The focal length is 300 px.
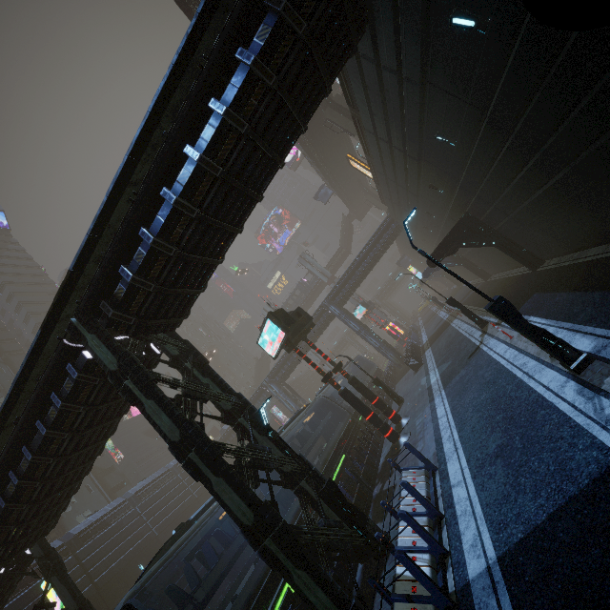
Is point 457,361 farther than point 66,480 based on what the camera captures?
Yes

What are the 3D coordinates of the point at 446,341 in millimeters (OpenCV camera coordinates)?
(11167, 2895, 24062)

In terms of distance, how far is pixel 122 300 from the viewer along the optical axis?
30.9 ft

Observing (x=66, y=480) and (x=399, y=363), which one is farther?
(x=399, y=363)

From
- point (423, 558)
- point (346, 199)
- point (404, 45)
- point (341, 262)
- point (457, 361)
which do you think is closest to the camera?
point (423, 558)

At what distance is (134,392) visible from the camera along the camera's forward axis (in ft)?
30.1

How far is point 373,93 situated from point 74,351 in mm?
14933

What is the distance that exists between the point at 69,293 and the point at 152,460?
49727mm

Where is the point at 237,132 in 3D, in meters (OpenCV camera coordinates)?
(-1.80, -4.63, 8.16)

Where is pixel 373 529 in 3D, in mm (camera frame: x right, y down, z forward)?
(2076, 6836, 9289)

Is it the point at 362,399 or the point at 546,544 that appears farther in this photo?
the point at 362,399

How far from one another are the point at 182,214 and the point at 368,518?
1083cm

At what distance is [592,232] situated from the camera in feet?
38.0

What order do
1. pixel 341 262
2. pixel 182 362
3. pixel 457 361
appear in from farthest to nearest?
pixel 341 262
pixel 457 361
pixel 182 362

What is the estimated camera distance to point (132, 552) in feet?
92.4

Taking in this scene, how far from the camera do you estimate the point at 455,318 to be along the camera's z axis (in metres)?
28.5

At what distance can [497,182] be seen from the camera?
12.5 metres

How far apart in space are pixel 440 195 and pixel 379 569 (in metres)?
18.7

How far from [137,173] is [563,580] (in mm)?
12178

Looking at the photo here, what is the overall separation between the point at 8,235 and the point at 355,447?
3492 inches

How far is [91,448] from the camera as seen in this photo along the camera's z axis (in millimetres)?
12430

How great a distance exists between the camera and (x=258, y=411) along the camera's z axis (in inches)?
407

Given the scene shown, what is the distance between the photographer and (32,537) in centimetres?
1369
